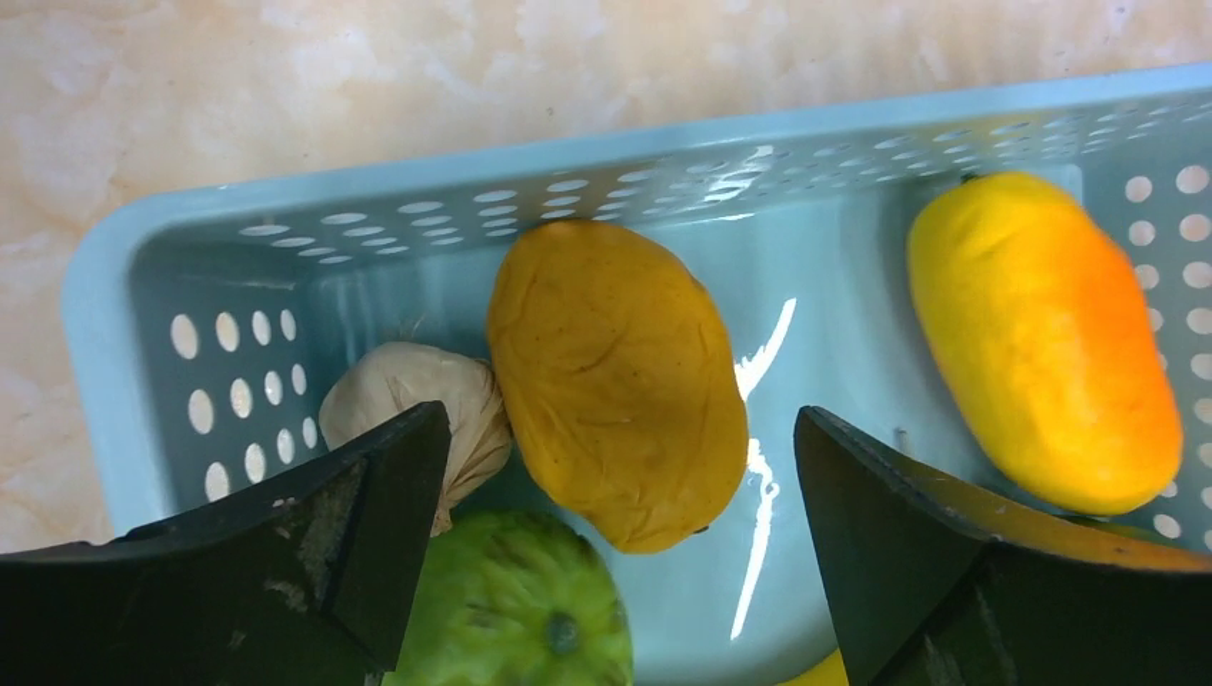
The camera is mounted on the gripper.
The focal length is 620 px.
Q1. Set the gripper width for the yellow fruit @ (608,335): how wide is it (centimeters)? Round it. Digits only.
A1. 6

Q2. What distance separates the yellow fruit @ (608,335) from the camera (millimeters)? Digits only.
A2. 145

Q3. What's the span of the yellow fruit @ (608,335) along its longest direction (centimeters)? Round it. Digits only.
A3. 9

